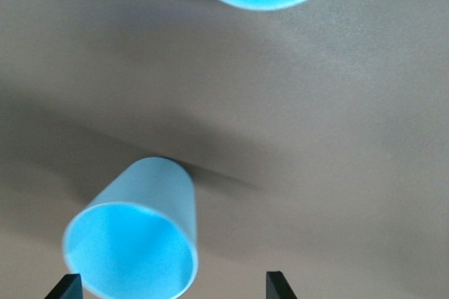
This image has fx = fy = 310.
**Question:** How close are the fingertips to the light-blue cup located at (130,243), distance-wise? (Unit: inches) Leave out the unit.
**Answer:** 3.1

